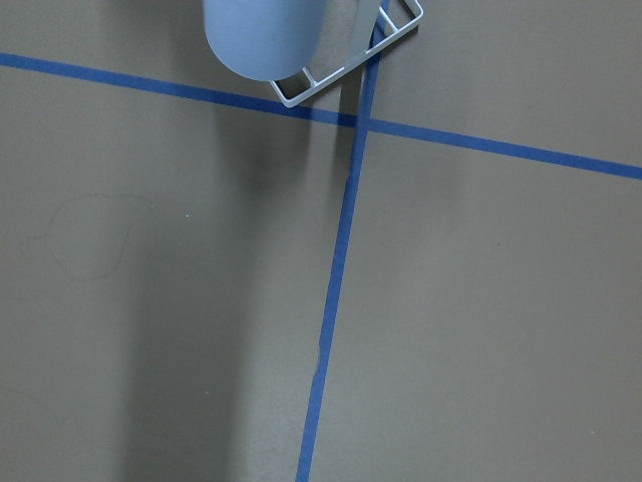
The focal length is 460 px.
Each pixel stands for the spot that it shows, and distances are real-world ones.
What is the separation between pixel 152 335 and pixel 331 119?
8.83 inches

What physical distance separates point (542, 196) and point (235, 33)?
0.271 m

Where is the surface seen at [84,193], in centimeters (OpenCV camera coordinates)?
(-18.8, -3.7, 36.7)

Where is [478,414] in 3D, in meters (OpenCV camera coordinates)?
(0.128, 0.142, 0.376)

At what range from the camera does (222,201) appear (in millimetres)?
371

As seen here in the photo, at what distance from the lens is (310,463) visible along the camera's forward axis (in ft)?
1.213

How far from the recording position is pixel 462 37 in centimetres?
38.2

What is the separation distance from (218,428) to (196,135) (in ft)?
0.769

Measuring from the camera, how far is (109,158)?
1.209 feet

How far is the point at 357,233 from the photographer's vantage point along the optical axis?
37.5cm

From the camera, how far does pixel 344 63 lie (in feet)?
1.227

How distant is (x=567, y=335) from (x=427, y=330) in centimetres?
11.6

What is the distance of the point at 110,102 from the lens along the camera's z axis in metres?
0.369

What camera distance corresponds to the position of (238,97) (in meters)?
0.373

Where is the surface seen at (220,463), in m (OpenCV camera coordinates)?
(-0.080, 0.178, 0.367)

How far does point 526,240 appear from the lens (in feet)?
1.248

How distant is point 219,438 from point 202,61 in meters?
0.302

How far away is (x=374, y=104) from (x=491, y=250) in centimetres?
15.2
